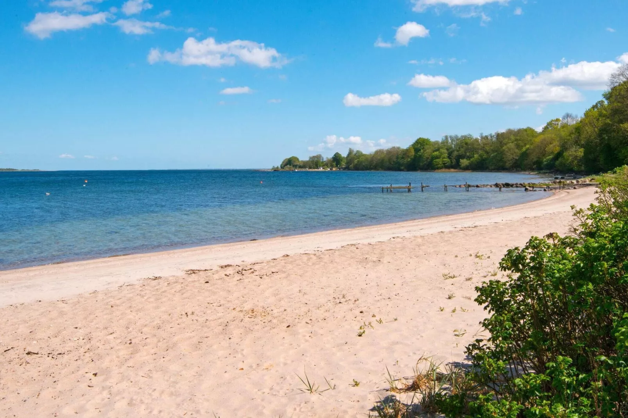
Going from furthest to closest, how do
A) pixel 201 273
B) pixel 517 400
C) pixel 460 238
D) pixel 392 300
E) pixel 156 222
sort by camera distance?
pixel 156 222, pixel 460 238, pixel 201 273, pixel 392 300, pixel 517 400

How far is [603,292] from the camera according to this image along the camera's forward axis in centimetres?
330

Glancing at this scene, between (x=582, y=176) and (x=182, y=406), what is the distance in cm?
7859

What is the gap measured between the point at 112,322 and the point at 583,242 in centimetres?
774

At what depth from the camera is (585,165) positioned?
69.6 m

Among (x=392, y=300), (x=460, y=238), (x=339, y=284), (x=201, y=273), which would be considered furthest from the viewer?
(x=460, y=238)

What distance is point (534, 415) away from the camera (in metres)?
2.63

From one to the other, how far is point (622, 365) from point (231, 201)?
138 feet

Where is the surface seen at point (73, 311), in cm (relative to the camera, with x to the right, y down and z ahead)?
(-500, 214, 870)

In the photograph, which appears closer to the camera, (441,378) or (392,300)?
(441,378)

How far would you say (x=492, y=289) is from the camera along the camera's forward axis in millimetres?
3613

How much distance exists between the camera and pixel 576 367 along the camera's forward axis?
3.32 meters

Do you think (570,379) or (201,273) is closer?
(570,379)

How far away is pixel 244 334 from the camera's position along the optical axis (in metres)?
6.92

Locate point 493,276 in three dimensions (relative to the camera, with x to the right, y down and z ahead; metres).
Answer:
(3.86, 1.45, 8.98)

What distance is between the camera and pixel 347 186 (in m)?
73.4

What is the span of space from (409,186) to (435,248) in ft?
143

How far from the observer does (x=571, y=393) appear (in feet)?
9.34

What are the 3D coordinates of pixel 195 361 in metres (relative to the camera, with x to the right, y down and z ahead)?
(-1.72, 2.23, 6.09)

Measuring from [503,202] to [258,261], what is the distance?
28794 millimetres

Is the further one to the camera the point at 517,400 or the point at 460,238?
the point at 460,238

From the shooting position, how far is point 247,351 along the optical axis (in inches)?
248

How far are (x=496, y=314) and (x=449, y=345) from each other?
2.56m
